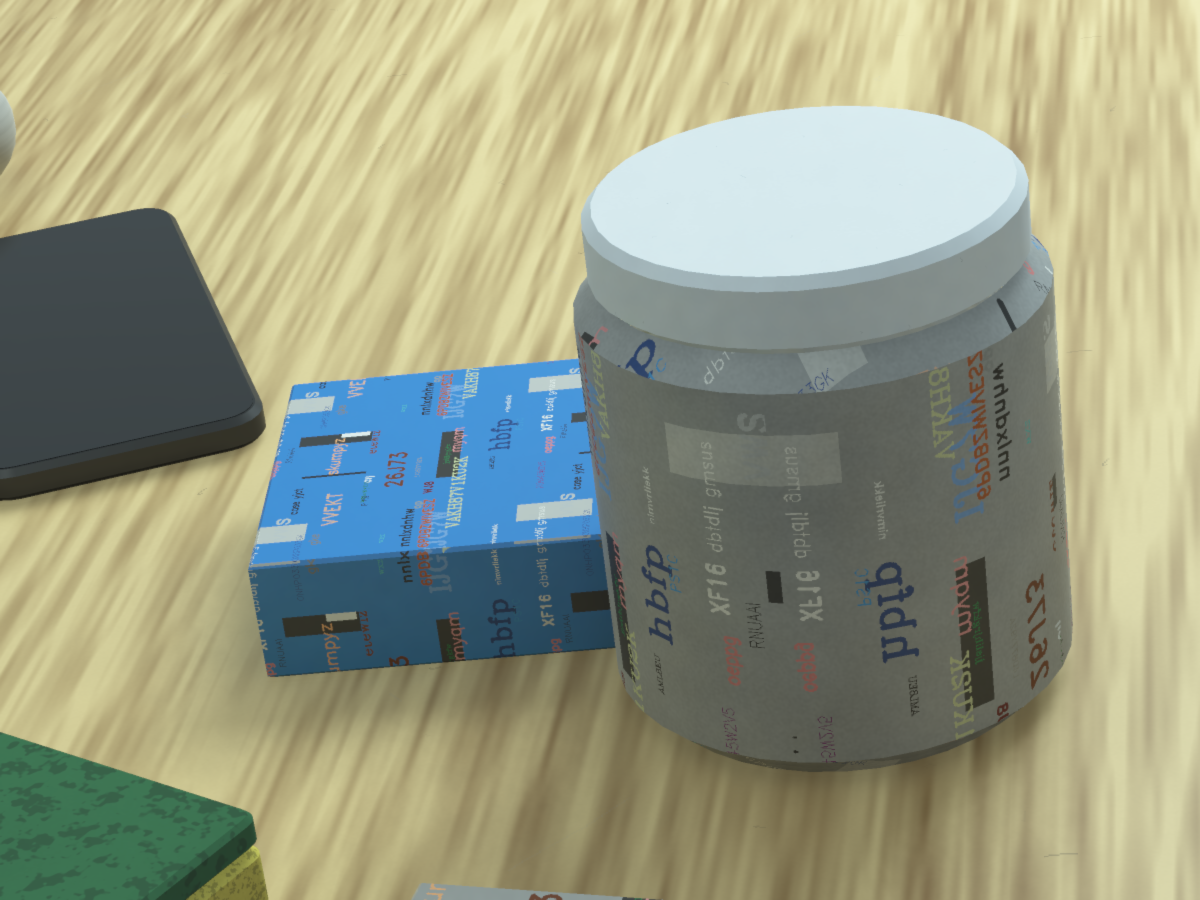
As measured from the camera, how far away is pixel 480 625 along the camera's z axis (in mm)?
665

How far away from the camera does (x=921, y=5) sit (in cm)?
97.9

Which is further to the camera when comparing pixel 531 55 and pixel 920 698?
pixel 531 55

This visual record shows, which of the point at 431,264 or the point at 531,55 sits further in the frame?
the point at 531,55

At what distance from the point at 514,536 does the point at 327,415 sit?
0.250 ft

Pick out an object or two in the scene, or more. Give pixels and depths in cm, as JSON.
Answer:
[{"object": "box", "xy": [431, 522], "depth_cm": 66.8}]

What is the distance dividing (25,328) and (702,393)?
0.29m

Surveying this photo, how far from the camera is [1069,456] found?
71.8 centimetres

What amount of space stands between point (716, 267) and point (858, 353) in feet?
0.10

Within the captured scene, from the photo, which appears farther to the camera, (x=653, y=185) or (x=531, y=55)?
(x=531, y=55)

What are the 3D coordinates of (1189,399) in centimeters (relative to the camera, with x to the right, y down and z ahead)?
(13.1, -1.1, 73.6)

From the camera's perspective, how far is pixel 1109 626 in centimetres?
65.3

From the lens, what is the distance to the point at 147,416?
76.9 cm

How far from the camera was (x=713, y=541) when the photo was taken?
0.60 metres

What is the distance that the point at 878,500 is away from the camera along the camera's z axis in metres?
0.59

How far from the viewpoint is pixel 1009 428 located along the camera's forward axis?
0.59m

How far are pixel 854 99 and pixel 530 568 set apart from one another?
0.30 meters

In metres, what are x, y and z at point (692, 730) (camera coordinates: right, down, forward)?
(0.017, 0.053, 0.621)
